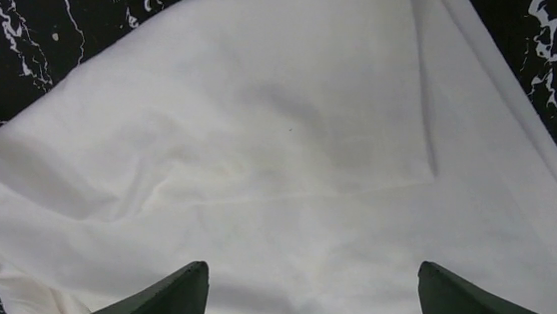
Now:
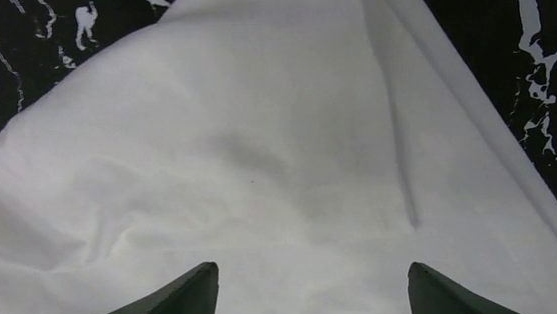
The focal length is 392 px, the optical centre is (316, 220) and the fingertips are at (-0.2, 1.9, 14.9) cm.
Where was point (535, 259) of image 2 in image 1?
[539, 207]
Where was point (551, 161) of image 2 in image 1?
[554, 113]
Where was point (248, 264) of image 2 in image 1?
[274, 216]
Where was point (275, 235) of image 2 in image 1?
[303, 185]
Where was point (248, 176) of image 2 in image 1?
[286, 125]
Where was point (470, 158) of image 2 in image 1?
[485, 109]
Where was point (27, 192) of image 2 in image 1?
[71, 145]
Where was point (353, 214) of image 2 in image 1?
[379, 162]
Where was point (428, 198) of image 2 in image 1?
[447, 147]
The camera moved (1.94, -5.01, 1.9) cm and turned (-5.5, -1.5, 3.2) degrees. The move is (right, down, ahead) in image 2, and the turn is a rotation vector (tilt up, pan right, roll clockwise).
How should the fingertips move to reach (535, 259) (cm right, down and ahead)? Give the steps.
In image 1: (539, 207)
Lens distortion: small
With the camera's turn undone = (539, 207) rotated by (5.5, 1.5, -3.2) degrees = (553, 156)
Shift in y = 156 - 259 = -103 px
Pixels from centre = 156 - 220 = -64 px
Depth = (focal length * move down - pixels from centre * move ahead) / shift = (392 * (-5.01) - (-64) * 1.9) / (-103) = (-1963.92 - (-121.6)) / (-103) = -1842.32 / (-103) = 17.9 cm
Right of the camera = (x - centre x) * depth / focal length = (535 - 316) * 17.9 / 392 = 10.0 cm
Down from the camera = (y - centre y) * depth / focal length = (259 - 220) * 17.9 / 392 = 1.8 cm
Offset = (right, down, depth) - fingertips = (10.0, 1.8, 17.9) - (-0.2, 1.9, 14.9) = (10.2, -0.1, 3.0) cm
Would the fingertips close on that exact spot? no
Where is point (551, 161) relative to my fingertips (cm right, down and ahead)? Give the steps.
In image 1: (554, 113)
Lens distortion: small
With the camera's turn undone = (554, 113) rotated by (5.5, 1.5, -3.2) degrees = (569, 55)
Shift in y = 55 - 161 = -106 px
Pixels from centre = 55 - 220 = -165 px
Depth = (focal length * move down - pixels from centre * move ahead) / shift = (392 * (-5.01) - (-165) * 1.9) / (-106) = (-1963.92 - (-313.5)) / (-106) = -1650.42 / (-106) = 15.6 cm
Right of the camera ≈ 9.5 cm
Down from the camera ≈ -2.4 cm
Offset = (right, down, depth) - fingertips = (9.5, -2.4, 15.6) - (-0.2, 1.9, 14.9) = (9.7, -4.3, 0.7) cm
Would the fingertips close on that exact spot? no
